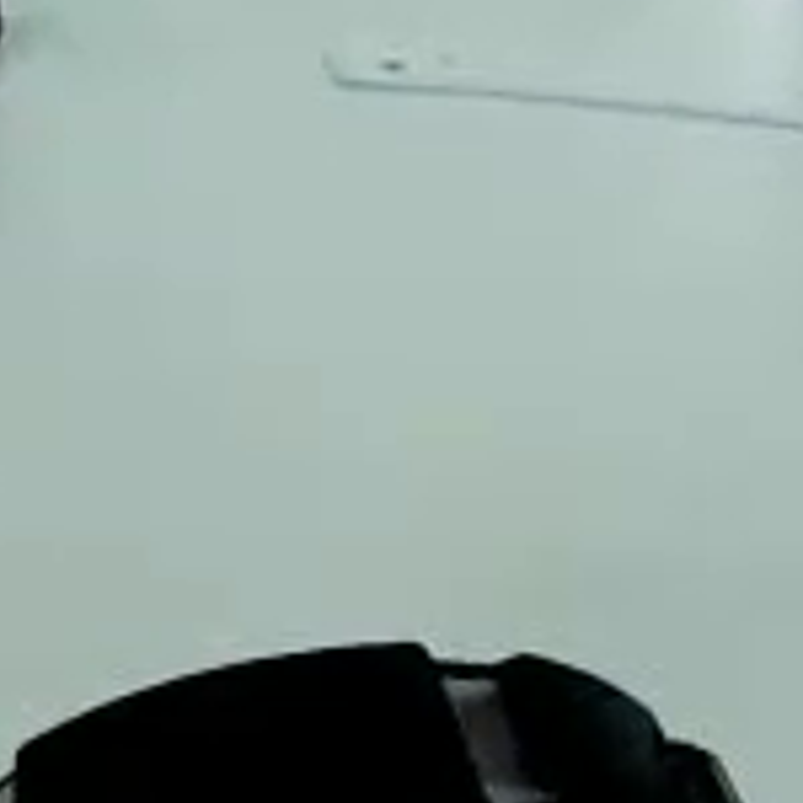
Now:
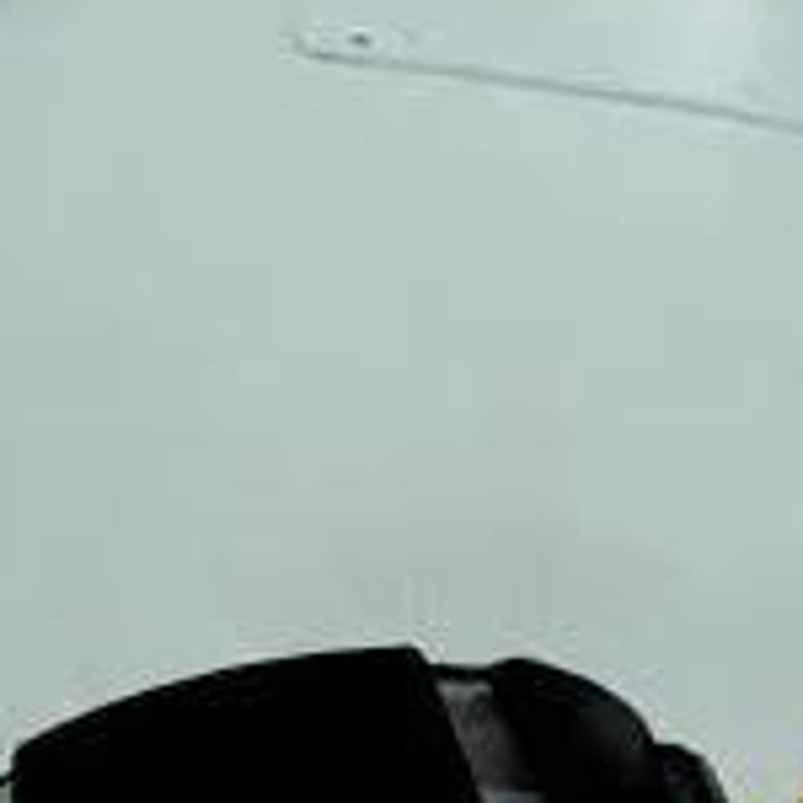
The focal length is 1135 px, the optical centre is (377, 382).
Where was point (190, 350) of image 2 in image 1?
[224, 375]
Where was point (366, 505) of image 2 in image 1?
[402, 521]
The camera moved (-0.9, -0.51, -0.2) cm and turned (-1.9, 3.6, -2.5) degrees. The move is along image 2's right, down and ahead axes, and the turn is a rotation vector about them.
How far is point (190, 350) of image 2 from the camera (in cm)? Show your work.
Same point in image 1: (224, 375)
Lens distortion: small
With the camera's turn undone = (224, 375) rotated by (1.9, -3.6, 2.5) degrees = (152, 329)
Parallax in x = 152 − 190 = -38 px
Pixels from centre = 152 − 377 = -225 px
Depth = (focal length × move right − pixels from centre × move ahead) / parallax = (1135 × (-0.9) − (-225) × (-0.2)) / (-38) = (-1021.5 − 45) / (-38) = -1066.5 / (-38) = 28.1 cm
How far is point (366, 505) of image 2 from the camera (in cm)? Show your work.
Same point in image 1: (402, 521)
Lens distortion: small
With the camera's turn undone = (402, 521) rotated by (1.9, -3.6, 2.5) degrees = (325, 482)
Parallax in x = 325 − 366 = -41 px
Pixels from centre = 325 − 377 = -52 px
Depth = (focal length × move right − pixels from centre × move ahead) / parallax = (1135 × (-0.9) − (-52) × (-0.2)) / (-41) = (-1021.5 − 10.4) / (-41) = -1031.9 / (-41) = 25.2 cm
